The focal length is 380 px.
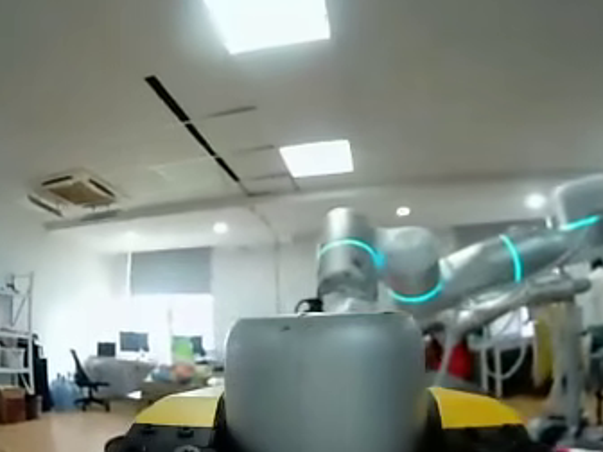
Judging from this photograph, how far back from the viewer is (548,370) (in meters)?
3.58

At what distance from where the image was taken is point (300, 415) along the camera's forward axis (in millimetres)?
73

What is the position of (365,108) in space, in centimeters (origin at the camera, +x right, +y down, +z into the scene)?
(46.2, -87.4, 270.0)

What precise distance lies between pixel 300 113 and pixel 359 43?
32.51 inches

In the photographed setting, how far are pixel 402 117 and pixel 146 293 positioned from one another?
4135 mm

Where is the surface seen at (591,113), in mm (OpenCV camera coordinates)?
(2513, -1007, 2516)

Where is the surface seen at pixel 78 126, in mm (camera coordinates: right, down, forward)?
(-1800, -787, 2590)

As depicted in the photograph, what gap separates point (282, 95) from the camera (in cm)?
253.5

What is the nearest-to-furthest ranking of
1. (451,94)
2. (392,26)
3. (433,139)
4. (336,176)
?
(392,26) < (451,94) < (433,139) < (336,176)

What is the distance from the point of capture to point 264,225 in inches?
188.34

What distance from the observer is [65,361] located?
416.6 cm

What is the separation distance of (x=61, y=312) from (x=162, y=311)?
147.2cm

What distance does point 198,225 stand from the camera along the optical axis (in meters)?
4.65

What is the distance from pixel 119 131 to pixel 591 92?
3.81 m

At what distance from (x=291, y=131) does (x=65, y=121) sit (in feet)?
6.10

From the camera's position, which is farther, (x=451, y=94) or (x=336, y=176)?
(x=336, y=176)

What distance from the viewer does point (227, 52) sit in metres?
2.08

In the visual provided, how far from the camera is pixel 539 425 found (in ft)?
5.93

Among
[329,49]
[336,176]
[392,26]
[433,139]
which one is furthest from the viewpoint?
[336,176]

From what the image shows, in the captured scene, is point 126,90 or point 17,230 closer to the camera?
point 126,90

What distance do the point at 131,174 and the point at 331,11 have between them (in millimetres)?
2596

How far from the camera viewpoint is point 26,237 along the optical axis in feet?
13.27

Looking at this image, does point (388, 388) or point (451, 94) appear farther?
point (451, 94)
